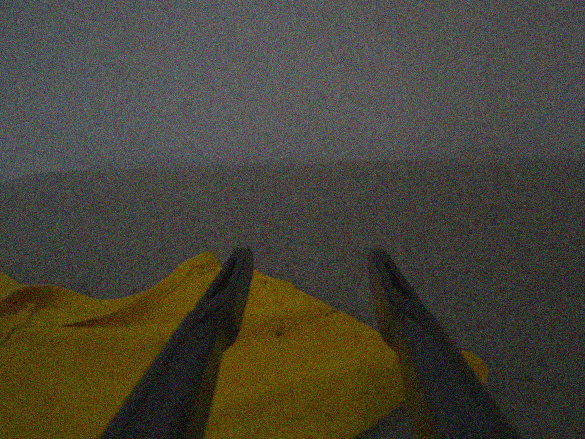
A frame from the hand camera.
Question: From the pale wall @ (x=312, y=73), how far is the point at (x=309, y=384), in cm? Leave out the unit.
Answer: 40.4

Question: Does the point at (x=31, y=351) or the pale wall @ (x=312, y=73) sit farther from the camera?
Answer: pale wall @ (x=312, y=73)

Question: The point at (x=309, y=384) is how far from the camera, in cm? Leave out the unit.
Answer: 15.3

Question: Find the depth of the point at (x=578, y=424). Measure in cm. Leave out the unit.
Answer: 13.8

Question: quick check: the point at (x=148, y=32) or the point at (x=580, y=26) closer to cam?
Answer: point at (x=580, y=26)

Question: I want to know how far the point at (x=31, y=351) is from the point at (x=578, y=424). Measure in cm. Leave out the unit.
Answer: 33.7

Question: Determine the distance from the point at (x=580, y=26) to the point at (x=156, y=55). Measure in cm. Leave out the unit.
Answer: 56.5

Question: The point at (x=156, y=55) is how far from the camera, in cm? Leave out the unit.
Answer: 47.5

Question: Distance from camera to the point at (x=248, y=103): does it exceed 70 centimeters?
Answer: nope

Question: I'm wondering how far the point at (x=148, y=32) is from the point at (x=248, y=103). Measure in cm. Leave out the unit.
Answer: 17.4

